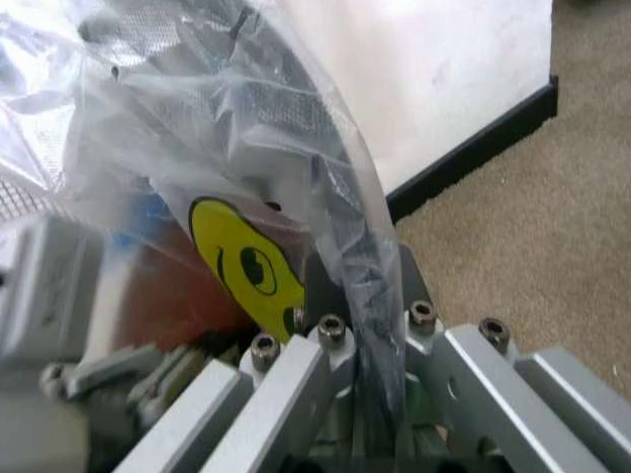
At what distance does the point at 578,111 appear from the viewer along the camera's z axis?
0.526m

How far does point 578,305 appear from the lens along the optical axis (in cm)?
39.3

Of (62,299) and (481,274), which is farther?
(481,274)

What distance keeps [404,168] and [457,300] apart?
174 mm

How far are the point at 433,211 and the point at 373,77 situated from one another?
20.6 centimetres

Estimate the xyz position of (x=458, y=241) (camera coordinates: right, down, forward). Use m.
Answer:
(0.221, 0.005, 0.506)

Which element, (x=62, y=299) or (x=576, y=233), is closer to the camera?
(x=62, y=299)

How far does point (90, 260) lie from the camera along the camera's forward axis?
0.408 feet

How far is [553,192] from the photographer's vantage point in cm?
47.7

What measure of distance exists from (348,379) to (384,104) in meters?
0.426

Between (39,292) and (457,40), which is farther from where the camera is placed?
(457,40)

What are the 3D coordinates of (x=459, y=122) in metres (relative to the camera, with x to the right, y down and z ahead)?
(0.228, -0.135, 0.516)

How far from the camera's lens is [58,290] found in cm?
11.3

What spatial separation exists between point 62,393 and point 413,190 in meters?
0.509

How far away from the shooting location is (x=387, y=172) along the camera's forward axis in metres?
0.524

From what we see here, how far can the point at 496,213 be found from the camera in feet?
1.644

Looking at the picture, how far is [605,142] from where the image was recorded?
1.574 feet
